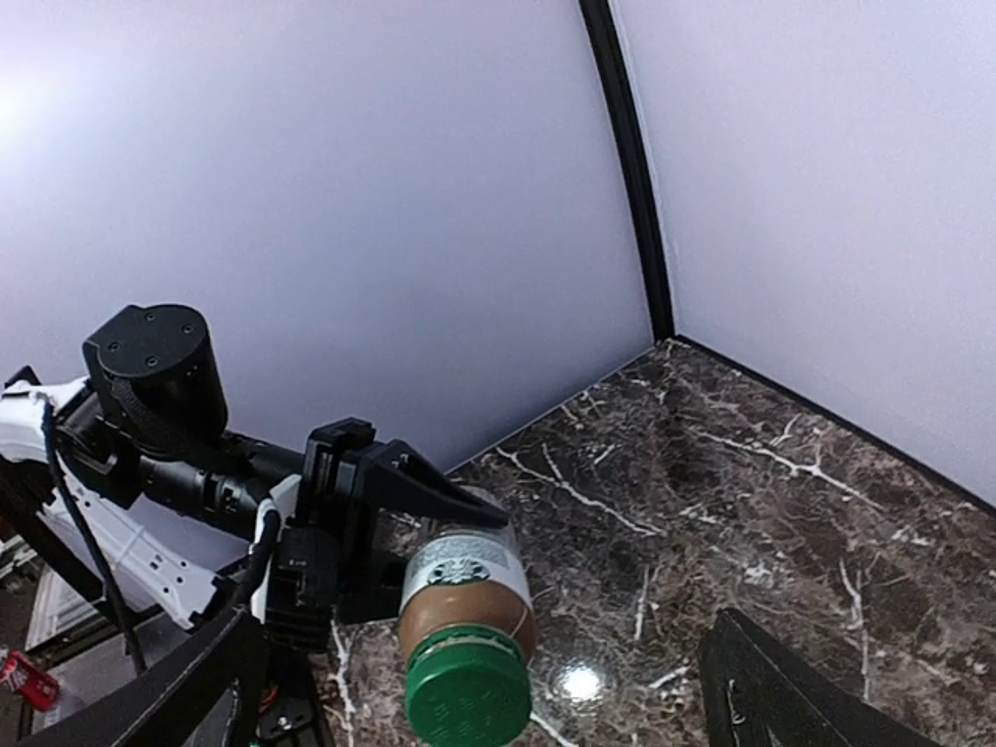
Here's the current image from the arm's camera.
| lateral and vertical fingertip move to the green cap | Left 5 millimetres and down 55 millimetres |
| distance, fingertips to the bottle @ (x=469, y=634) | 71 millimetres |
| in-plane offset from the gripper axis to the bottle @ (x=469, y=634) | Left 5 millimetres and down 56 millimetres |
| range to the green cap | 142 millimetres |
